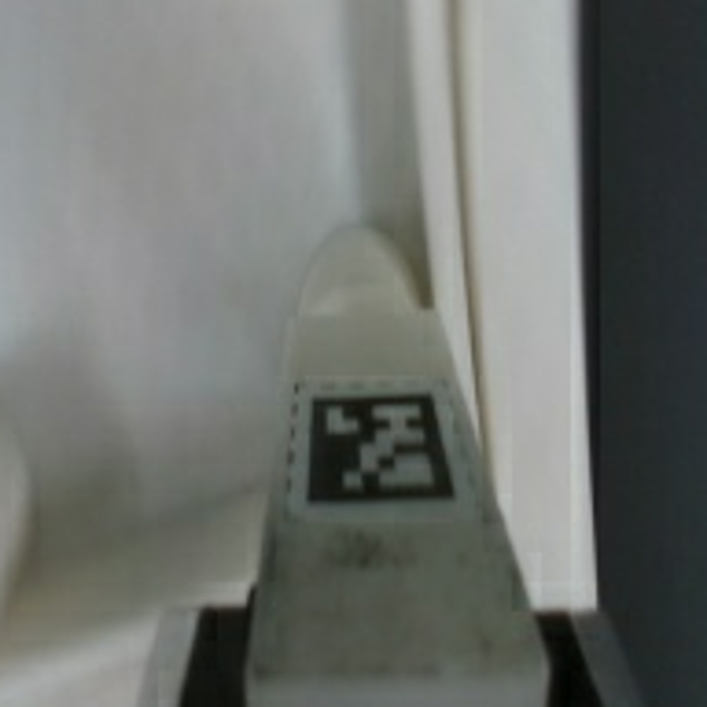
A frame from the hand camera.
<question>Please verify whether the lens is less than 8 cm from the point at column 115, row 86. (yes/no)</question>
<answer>No</answer>
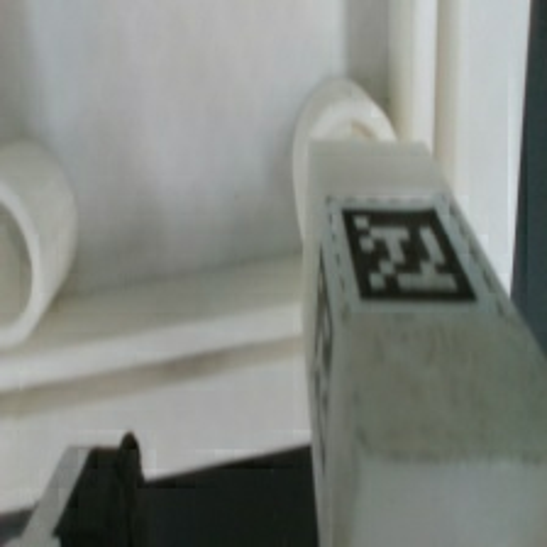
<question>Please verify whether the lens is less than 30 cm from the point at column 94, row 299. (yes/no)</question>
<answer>Yes</answer>
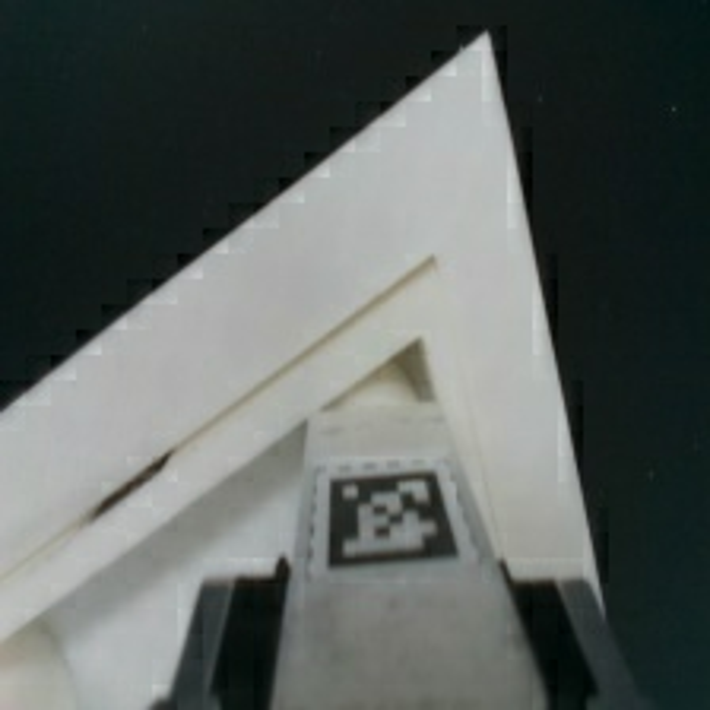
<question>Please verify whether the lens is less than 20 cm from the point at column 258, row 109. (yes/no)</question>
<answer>Yes</answer>
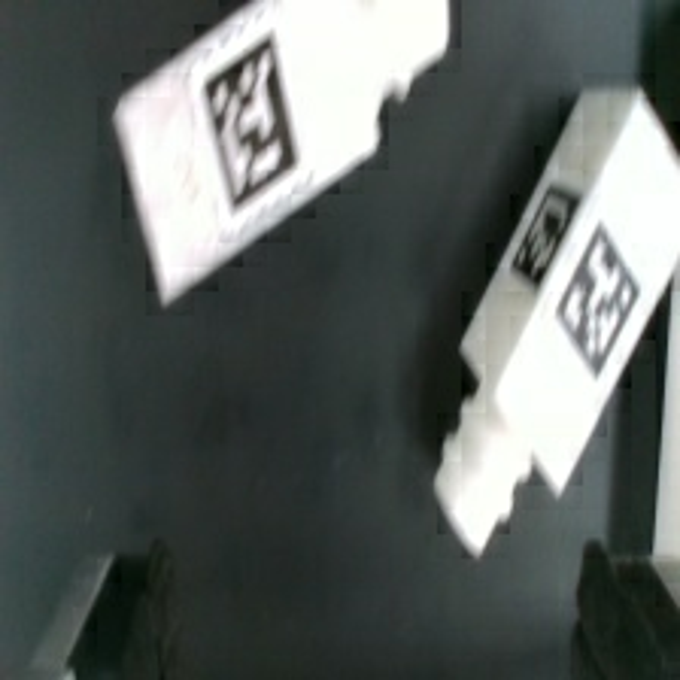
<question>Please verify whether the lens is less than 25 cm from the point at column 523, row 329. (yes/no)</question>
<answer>Yes</answer>
